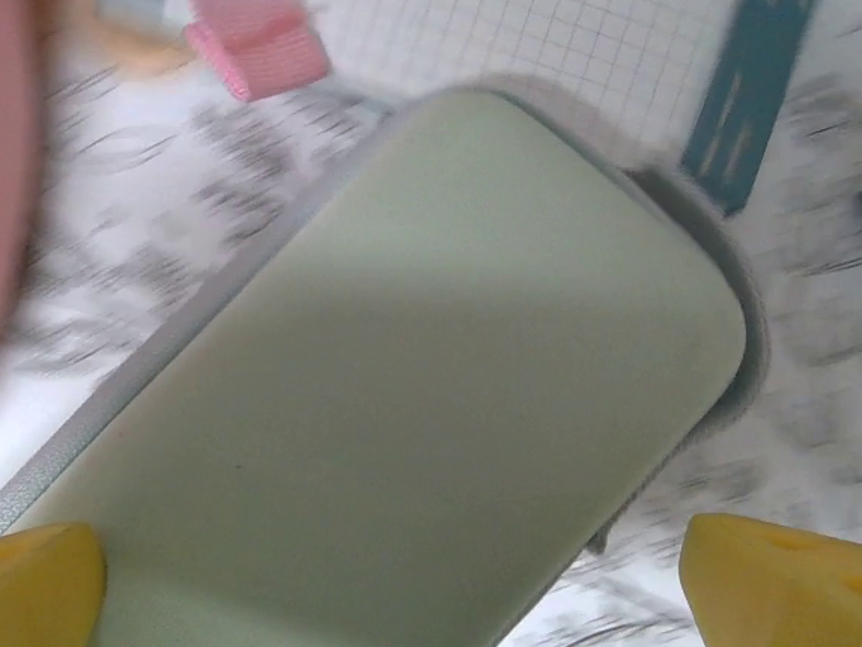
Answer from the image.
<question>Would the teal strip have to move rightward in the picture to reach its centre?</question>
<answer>No</answer>
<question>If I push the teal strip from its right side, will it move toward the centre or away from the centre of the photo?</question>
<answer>Toward the centre</answer>
